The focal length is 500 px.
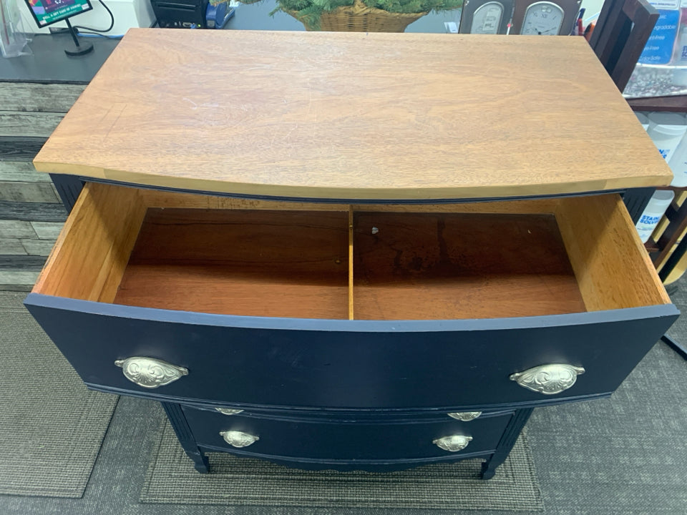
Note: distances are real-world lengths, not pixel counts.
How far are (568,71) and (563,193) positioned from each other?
0.26 m

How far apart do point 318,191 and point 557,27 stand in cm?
59

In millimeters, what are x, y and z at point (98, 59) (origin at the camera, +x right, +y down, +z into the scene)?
(-457, -370, 940)

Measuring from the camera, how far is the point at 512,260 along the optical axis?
2.82 feet

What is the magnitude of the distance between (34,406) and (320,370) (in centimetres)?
87

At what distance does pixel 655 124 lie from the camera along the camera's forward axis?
38.1 inches

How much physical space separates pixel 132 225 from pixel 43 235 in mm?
472

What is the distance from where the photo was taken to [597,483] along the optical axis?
1023 mm

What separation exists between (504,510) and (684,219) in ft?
2.39

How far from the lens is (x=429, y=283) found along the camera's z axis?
830 millimetres

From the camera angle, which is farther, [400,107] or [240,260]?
[240,260]

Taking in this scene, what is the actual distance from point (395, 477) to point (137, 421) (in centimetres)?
57

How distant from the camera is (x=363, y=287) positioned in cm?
82

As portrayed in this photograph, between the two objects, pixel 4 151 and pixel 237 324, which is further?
pixel 4 151

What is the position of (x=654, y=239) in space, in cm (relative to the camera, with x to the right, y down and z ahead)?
(74, -4, 120)

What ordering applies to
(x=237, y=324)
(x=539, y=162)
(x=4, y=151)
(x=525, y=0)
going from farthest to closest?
(x=4, y=151) > (x=525, y=0) > (x=539, y=162) > (x=237, y=324)

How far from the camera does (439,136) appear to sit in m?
0.64

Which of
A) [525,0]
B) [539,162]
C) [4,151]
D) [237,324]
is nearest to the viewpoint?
[237,324]

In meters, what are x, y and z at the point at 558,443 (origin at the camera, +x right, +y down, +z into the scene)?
(0.46, 0.40, 1.08)

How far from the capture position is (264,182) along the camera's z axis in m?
0.57

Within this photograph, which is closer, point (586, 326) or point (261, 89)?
point (586, 326)

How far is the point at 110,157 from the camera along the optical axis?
0.60m

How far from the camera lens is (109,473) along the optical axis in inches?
40.4
